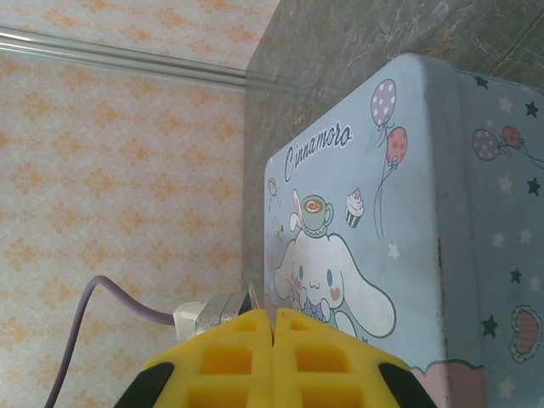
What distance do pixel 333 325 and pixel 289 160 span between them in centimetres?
10.4

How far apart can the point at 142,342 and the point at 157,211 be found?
10.48 inches

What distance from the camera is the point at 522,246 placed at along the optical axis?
0.368 feet

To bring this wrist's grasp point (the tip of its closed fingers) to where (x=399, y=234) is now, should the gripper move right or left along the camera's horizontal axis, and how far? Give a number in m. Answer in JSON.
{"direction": "right", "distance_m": 0.042}

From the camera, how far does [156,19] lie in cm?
57.9

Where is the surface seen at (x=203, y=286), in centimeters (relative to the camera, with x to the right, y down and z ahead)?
(-15.4, 18.1, 71.0)

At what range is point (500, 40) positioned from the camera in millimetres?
162

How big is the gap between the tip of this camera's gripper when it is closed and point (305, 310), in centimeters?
9.4

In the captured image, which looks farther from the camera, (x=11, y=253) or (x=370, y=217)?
(x=11, y=253)

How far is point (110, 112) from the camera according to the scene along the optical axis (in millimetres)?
683

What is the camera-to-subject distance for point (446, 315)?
9.5cm

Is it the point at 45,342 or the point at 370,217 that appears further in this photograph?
the point at 45,342

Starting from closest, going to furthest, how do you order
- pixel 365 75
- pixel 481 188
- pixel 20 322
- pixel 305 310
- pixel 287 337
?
pixel 287 337 < pixel 481 188 < pixel 305 310 < pixel 365 75 < pixel 20 322

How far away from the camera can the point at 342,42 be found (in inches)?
12.29

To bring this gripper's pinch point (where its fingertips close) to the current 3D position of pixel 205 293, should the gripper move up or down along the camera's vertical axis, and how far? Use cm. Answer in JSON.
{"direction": "down", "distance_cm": 16.3}

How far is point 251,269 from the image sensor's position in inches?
22.92

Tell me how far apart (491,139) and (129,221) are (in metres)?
0.676

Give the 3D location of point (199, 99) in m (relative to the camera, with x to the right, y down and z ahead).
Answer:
(-0.171, -0.227, 0.744)

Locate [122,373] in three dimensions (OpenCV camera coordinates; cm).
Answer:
(-30.0, 33.8, 64.6)

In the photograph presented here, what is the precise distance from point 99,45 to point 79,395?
67.9 centimetres

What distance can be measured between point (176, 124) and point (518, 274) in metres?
0.708

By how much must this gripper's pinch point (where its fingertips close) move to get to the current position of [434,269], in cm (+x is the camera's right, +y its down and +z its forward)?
(4.7, -1.5, 0.5)

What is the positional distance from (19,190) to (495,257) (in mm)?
755

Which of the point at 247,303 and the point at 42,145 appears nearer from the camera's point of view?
the point at 247,303

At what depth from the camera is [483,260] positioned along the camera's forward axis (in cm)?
10.4

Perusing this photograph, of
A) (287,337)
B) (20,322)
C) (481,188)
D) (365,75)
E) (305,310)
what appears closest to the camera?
(287,337)

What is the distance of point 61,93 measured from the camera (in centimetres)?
65.7
